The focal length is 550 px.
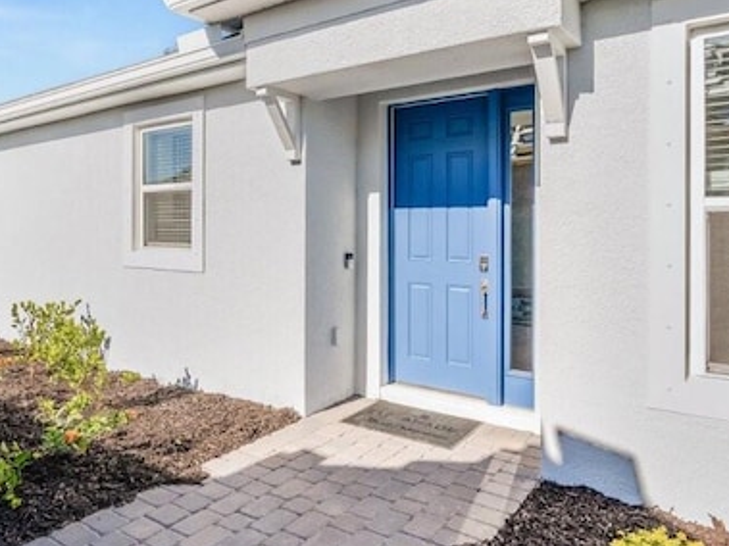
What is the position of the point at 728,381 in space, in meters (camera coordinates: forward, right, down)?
(3.12, 1.92, 0.57)

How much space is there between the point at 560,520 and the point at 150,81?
16.6 ft

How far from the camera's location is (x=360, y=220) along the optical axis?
5.30 metres

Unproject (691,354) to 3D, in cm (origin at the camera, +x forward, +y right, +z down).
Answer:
(321, 179, 44)

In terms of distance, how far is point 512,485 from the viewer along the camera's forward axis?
12.2 ft

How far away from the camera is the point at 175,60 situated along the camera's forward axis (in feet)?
16.4

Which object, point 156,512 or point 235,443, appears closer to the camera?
point 156,512

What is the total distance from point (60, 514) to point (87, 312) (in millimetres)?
3826

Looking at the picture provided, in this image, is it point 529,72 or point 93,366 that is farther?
point 93,366

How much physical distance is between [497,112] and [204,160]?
2821 millimetres

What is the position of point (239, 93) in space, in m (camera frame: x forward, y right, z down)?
(5.06, -1.21, -1.72)

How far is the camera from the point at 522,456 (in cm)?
417

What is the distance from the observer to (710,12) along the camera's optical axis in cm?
300

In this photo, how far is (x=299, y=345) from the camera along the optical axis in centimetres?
484

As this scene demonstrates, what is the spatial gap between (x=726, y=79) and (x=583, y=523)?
8.35ft

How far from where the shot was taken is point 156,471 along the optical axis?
3805mm

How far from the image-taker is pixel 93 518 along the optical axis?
126 inches

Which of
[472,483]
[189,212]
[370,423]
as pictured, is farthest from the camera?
[189,212]

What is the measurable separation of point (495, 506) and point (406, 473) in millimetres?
655

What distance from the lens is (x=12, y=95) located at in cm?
680

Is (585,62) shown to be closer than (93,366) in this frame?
Yes

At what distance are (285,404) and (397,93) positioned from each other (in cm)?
300

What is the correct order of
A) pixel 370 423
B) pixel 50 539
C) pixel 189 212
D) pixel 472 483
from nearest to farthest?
pixel 50 539, pixel 472 483, pixel 370 423, pixel 189 212
